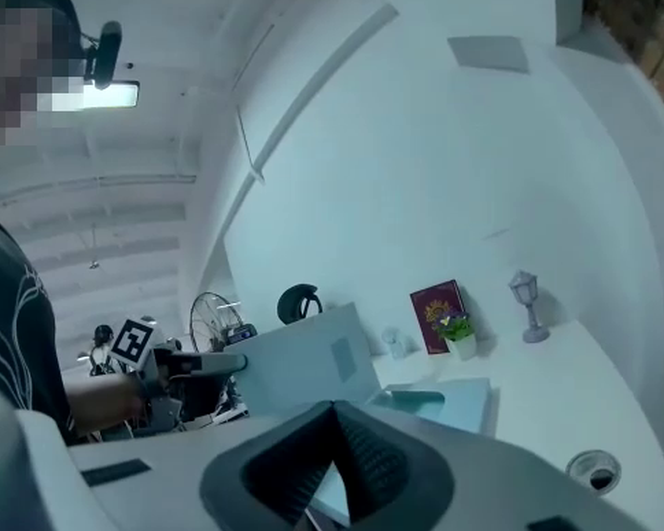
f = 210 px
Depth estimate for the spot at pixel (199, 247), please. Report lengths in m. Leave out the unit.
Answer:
2.64
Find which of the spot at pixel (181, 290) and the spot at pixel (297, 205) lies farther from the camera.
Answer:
spot at pixel (181, 290)
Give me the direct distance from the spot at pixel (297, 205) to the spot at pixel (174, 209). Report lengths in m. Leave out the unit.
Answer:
3.34
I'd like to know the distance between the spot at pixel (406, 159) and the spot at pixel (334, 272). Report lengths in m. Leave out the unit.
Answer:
0.57
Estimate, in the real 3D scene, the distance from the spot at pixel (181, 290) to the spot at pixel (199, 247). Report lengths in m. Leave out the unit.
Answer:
2.70
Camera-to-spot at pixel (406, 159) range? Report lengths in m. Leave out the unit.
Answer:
0.69
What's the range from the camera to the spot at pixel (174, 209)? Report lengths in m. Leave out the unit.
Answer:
3.16
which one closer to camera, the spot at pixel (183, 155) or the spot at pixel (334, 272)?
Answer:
spot at pixel (334, 272)
